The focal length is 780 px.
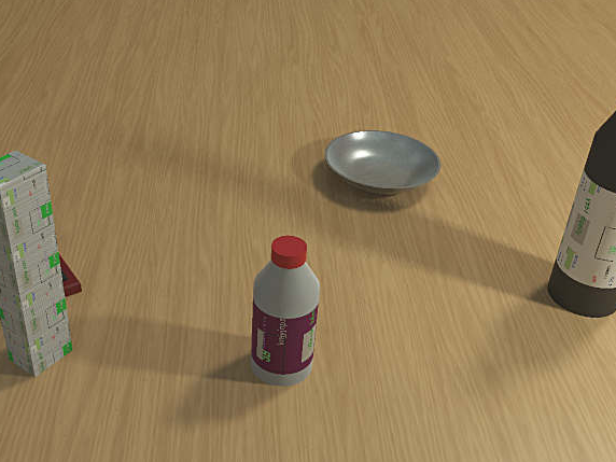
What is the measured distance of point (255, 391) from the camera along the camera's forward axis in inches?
27.73

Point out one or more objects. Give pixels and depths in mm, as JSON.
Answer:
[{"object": "bowl", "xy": [382, 162], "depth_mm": 1054}, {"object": "box", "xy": [23, 259], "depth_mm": 633}]

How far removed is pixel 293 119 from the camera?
1149 millimetres

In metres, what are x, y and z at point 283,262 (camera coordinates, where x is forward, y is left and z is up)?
(0.649, 0.020, -0.026)

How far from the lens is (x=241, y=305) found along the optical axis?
31.50 inches

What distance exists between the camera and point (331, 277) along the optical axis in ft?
2.781

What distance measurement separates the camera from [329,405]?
0.697 meters

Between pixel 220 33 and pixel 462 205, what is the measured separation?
633 mm

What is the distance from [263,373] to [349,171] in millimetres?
390

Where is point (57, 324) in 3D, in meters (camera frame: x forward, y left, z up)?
(0.699, 0.224, -0.084)

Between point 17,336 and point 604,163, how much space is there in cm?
55.7

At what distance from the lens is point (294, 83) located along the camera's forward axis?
125.1 centimetres

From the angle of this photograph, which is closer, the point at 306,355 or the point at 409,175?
the point at 306,355

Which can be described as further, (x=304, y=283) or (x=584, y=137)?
(x=584, y=137)

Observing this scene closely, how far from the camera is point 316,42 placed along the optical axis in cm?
139.9

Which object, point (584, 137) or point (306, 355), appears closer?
point (306, 355)

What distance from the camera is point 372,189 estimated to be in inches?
37.63

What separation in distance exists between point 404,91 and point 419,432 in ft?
2.309
